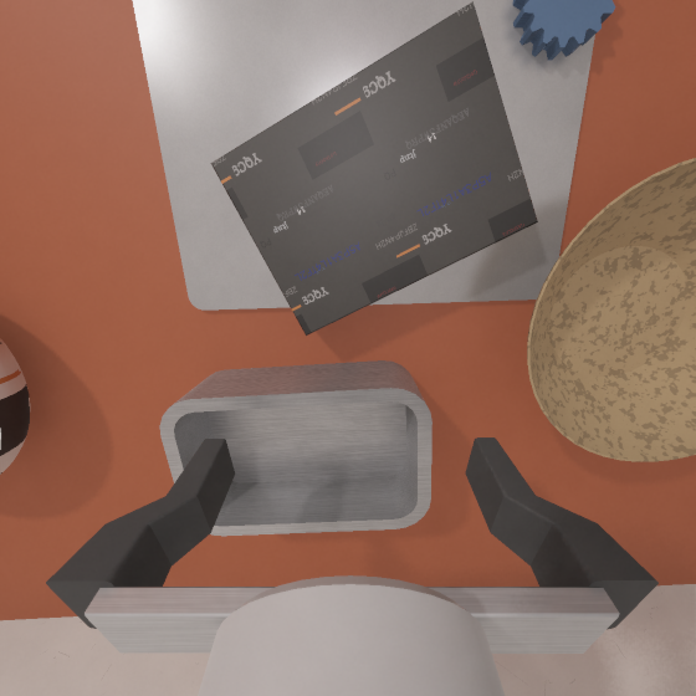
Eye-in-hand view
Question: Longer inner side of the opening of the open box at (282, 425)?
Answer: 122 mm

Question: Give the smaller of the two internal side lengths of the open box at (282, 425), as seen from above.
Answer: 71 mm

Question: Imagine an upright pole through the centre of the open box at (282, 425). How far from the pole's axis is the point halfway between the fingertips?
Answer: 34 mm

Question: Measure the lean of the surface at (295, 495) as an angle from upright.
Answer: 0°

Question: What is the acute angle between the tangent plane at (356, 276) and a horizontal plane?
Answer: 0°

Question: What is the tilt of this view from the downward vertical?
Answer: 16°

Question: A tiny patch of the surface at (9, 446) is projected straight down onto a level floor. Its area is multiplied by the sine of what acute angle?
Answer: 6°

